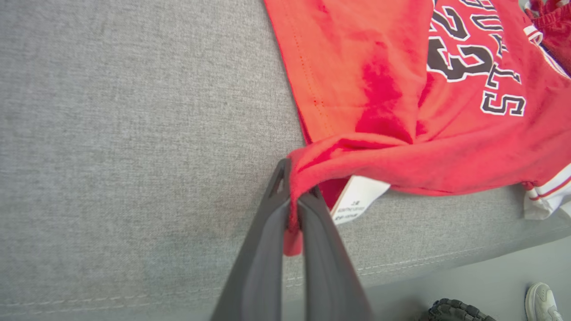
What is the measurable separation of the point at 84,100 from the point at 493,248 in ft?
1.127

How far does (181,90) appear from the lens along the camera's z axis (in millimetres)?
108

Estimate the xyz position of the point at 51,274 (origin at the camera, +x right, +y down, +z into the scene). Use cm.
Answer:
(-10.3, 5.4, 8.9)

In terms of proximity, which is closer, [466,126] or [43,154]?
[43,154]

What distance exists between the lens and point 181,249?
4.21 inches

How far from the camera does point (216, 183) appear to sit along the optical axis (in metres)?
0.112

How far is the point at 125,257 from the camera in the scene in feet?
0.325

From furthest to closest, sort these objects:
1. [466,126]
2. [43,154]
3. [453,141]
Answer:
[466,126] > [453,141] > [43,154]

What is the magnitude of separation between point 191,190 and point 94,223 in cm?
4.3

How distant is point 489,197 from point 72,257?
0.969ft

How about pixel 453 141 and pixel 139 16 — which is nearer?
pixel 139 16

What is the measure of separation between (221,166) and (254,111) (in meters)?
0.034

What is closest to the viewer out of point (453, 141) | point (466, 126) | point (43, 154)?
point (43, 154)

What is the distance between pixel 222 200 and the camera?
0.370 ft

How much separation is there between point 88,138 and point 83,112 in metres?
0.012

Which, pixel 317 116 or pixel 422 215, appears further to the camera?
pixel 422 215

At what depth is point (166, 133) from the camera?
0.105 meters

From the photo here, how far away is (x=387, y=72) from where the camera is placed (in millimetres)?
140

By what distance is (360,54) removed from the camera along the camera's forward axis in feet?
0.469

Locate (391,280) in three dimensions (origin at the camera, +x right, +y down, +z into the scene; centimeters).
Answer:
(8.1, 9.7, 16.2)

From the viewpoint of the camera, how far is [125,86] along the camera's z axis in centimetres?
10.0

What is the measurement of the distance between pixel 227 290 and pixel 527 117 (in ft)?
1.001

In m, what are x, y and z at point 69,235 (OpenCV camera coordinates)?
(-0.095, 0.036, 0.091)
